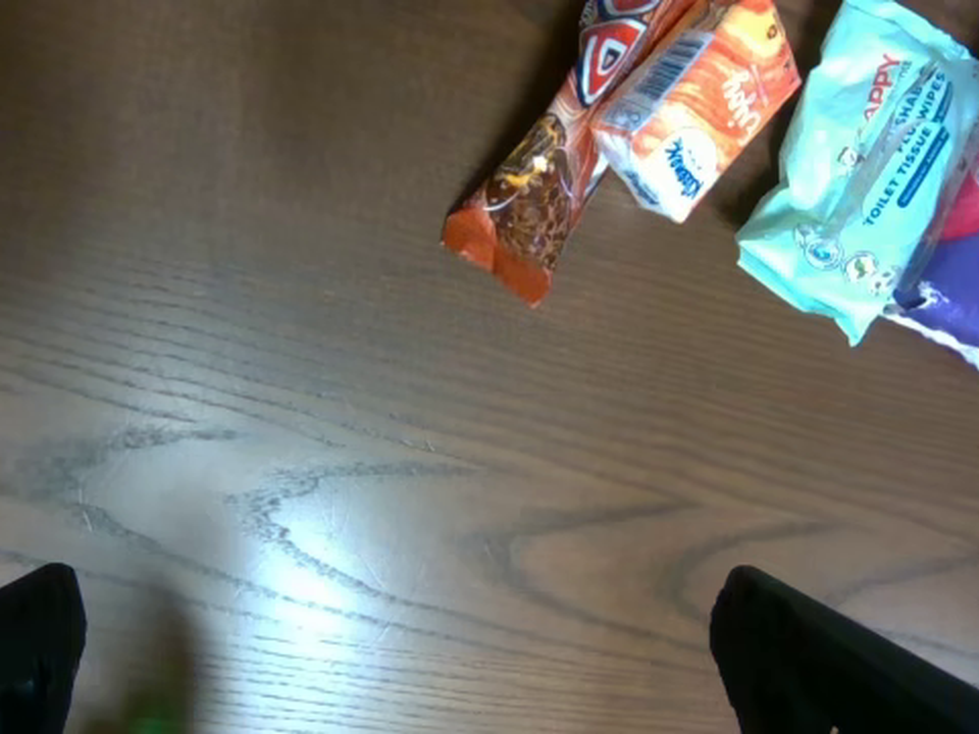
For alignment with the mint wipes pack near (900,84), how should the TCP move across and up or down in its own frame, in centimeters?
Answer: You'd move 19.2 cm right and 5.9 cm up.
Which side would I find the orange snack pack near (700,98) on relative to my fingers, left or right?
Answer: It's right for the orange snack pack near (700,98).
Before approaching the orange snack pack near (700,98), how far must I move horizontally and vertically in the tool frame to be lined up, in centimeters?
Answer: Shift 11.0 cm right and 5.5 cm up.
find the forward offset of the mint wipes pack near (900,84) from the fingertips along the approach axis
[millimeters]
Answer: Something like 200 mm.
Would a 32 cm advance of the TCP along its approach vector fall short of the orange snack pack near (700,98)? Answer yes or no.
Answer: no
